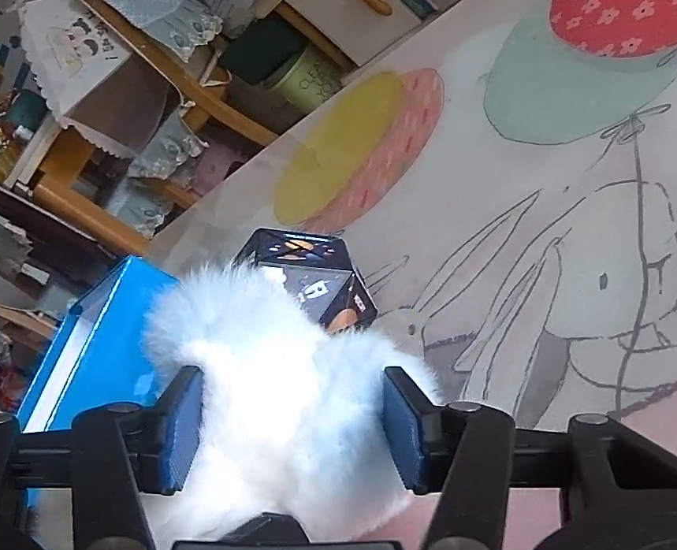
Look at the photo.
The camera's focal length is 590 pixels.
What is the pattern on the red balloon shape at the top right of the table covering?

It has a pattern of small pale pink flowers.

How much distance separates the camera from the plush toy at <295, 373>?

0.13 metres

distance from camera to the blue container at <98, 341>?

0.27 metres

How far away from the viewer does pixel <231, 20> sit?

1.68 metres

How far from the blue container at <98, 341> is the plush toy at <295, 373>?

0.18 metres

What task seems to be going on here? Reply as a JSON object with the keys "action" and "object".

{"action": "grasping or moving", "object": "fluffy white item"}

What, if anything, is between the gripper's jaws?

A fluffy, white, furry object is between the jaws.

